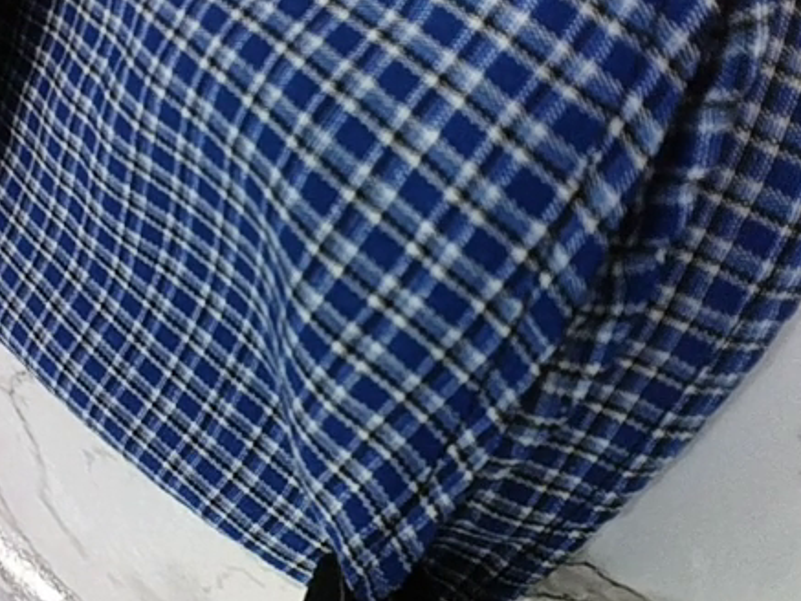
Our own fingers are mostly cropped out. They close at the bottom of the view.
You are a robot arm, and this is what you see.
How should the jaws travel relative to themselves to get to the cloth at pixel x=398, y=167 (inches)? Count left and up and forward as positive. Answer: (-0.2, 2.6, 0.2)
